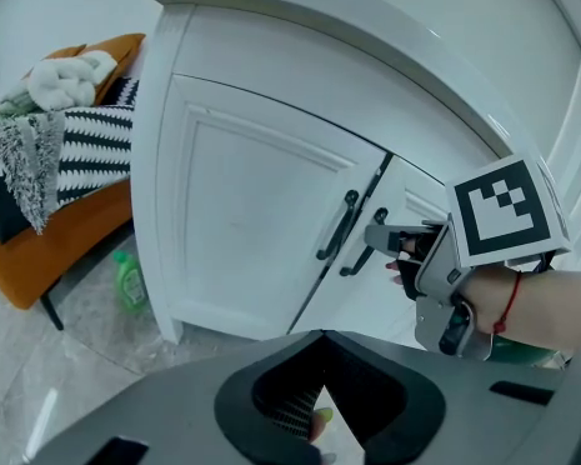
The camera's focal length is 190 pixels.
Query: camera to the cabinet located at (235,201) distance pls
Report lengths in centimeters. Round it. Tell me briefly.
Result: The distance between the lens and the cabinet located at (235,201) is 27 centimeters.
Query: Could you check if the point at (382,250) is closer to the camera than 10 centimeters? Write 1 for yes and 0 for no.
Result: 0
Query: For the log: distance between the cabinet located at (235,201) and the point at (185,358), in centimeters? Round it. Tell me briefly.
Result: The straight-line distance between the cabinet located at (235,201) and the point at (185,358) is 53 centimeters.
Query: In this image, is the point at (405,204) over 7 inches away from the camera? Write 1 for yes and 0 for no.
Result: 1
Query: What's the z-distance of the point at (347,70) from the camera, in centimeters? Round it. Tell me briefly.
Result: Measured from the camera, the point at (347,70) is 17 centimeters away.
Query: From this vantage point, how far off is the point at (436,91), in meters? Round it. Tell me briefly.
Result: The distance between the lens and the point at (436,91) is 0.15 meters.
